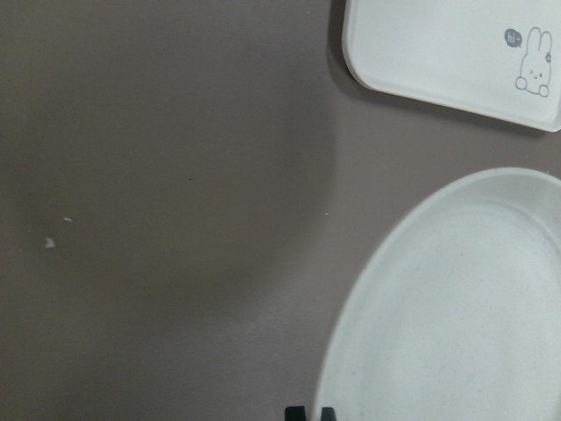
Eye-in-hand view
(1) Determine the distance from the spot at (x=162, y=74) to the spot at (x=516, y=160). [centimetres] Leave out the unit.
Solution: 36.1
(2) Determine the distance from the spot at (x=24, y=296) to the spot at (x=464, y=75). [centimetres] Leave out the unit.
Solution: 37.3
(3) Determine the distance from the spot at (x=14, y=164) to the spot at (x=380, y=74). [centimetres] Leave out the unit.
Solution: 25.4
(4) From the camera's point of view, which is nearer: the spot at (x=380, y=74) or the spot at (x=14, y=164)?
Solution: spot at (x=14, y=164)
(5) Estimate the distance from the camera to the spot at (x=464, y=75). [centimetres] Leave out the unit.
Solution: 36.1
